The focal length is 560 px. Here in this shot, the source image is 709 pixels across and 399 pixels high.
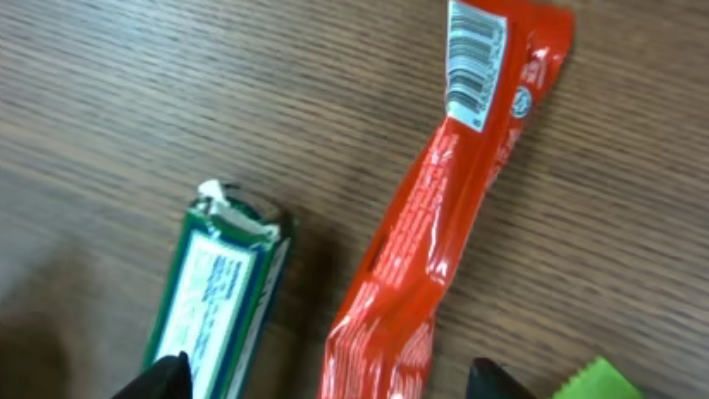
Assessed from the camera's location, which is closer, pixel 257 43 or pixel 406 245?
pixel 406 245

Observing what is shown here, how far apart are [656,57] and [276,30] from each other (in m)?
0.103

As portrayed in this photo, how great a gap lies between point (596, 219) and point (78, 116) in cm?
15.7

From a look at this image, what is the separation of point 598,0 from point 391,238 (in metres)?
0.083

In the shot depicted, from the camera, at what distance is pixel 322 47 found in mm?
159

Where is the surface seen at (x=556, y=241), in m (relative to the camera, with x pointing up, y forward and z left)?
(-0.011, 0.154, -0.054)

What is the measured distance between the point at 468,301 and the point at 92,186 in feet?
0.397

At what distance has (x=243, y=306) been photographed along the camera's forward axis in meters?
0.136

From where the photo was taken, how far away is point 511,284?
0.157 metres

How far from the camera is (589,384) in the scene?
0.506ft

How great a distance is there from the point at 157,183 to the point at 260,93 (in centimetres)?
4.3

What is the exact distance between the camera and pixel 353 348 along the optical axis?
14.6 centimetres

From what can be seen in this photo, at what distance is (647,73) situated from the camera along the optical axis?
0.147m

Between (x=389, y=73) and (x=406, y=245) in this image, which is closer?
(x=406, y=245)

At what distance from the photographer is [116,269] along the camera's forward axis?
175 mm

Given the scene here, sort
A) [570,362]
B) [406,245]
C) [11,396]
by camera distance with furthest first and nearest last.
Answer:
1. [11,396]
2. [570,362]
3. [406,245]

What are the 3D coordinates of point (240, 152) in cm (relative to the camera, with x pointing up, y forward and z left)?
(1.4, 16.6, 3.4)

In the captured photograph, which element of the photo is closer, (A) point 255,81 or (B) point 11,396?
(A) point 255,81

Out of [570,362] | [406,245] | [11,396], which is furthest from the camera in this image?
[11,396]

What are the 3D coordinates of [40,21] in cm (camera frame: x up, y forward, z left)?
(5.8, 17.2, 10.1)

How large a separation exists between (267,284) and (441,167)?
52mm

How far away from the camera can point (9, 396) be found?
185mm

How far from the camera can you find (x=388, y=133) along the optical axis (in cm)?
15.8
